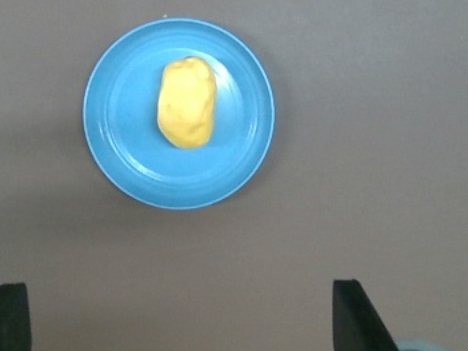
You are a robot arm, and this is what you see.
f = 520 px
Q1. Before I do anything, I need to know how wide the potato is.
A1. 5.6 cm

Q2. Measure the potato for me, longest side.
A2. 9.0 cm

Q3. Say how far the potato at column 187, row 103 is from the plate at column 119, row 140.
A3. 9.8 cm

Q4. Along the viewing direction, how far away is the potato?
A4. 50.1 cm

